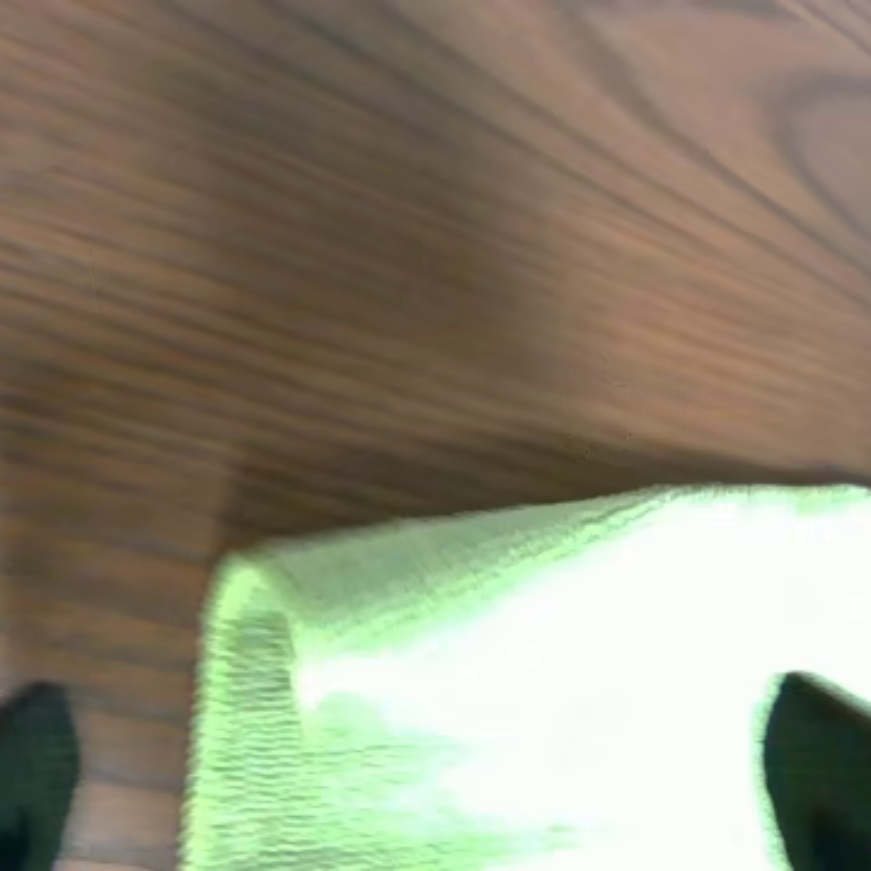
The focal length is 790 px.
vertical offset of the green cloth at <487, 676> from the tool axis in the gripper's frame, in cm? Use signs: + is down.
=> 6.9
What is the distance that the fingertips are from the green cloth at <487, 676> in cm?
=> 10.9
